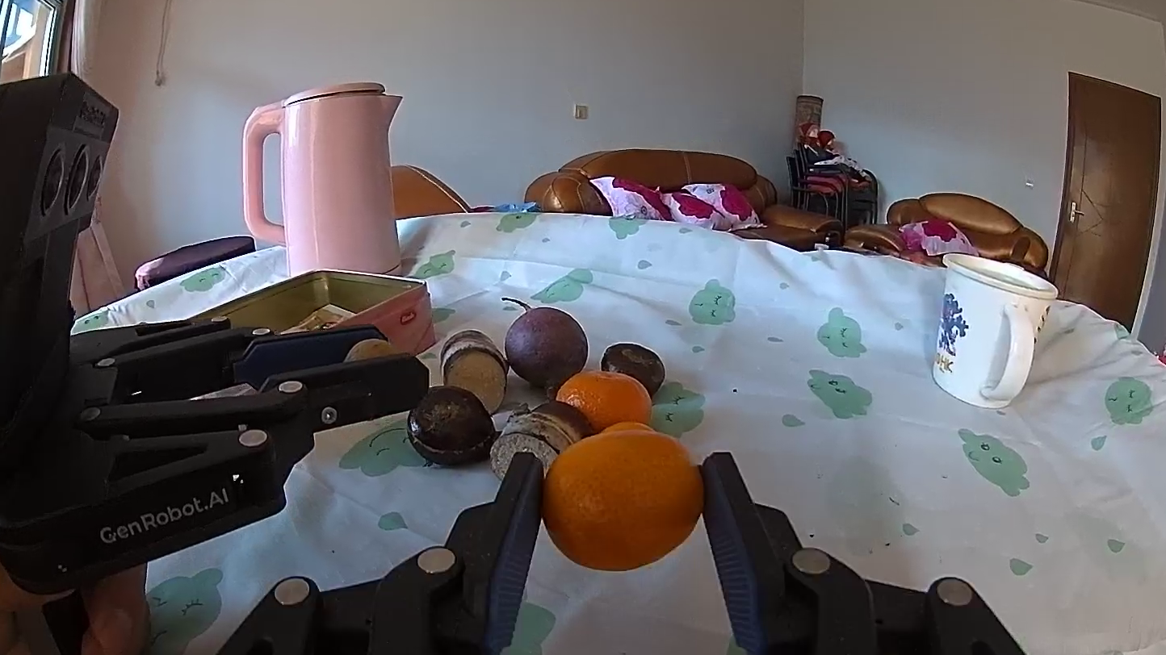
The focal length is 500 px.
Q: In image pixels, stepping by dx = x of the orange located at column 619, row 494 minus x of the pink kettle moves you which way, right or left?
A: Right
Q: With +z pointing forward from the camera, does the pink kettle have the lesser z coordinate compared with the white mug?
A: No
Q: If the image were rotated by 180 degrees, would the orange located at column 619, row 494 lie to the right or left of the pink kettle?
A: Left
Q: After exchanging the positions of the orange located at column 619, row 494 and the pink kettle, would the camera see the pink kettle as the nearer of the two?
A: Yes
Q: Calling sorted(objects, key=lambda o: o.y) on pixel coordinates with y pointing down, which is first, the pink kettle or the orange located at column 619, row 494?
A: The pink kettle
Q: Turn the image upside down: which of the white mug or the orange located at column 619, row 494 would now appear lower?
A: The white mug
